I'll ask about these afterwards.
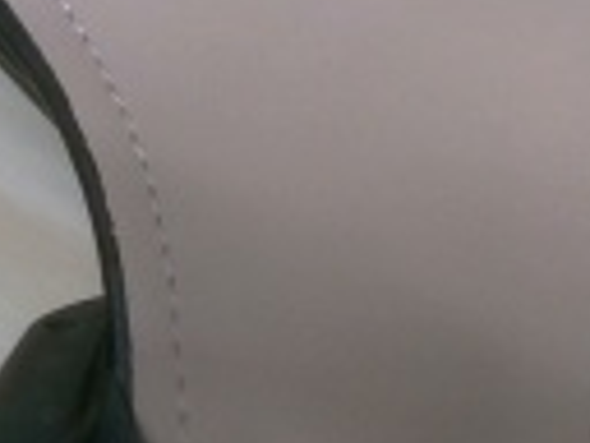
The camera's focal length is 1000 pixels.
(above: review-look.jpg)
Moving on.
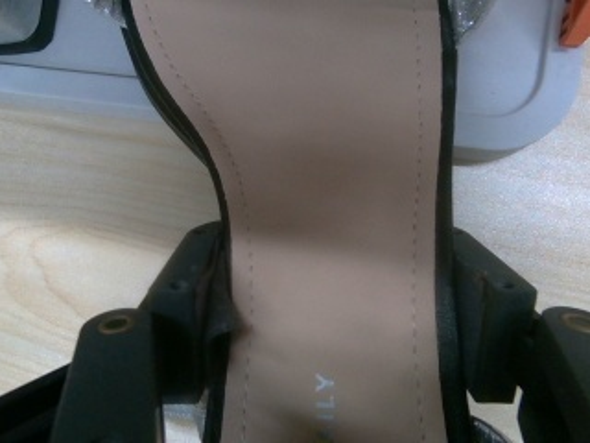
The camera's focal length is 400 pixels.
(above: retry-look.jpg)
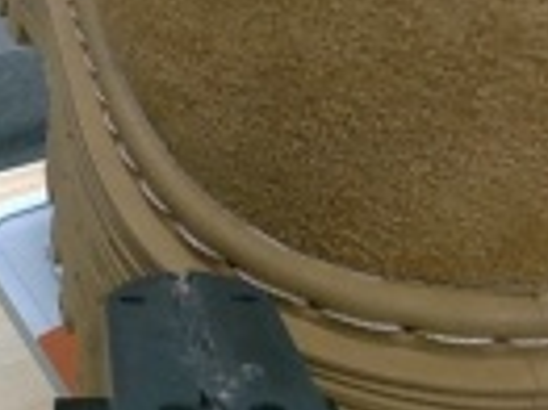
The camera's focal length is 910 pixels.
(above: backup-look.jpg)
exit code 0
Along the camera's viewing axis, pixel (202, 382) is 87 millimeters out.
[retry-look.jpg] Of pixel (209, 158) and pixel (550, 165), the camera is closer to pixel (209, 158).
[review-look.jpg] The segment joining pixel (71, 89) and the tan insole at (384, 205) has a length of 27 millimeters.
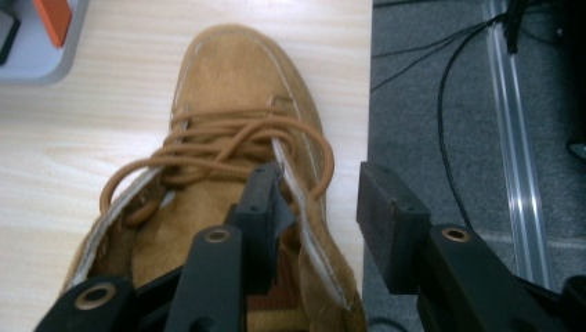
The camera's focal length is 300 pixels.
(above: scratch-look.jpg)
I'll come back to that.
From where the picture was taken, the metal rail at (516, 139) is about 956 millimeters away.
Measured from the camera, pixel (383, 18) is 1081 millimeters away.
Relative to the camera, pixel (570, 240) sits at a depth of 873 millimeters.
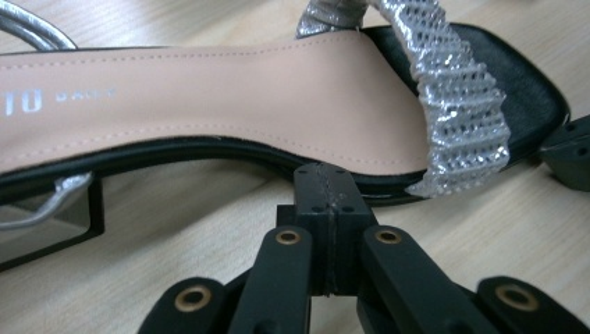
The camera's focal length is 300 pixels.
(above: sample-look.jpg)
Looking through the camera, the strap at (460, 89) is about 80 millimeters away.
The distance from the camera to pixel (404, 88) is 137 millimeters.
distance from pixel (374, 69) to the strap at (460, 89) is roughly 65 millimeters
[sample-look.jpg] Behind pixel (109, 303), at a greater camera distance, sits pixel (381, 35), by 47 millimeters.
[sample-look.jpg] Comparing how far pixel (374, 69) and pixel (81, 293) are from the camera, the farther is pixel (374, 69).
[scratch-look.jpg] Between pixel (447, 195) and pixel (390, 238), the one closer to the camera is pixel (390, 238).
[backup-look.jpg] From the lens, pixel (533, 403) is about 164 millimeters away.
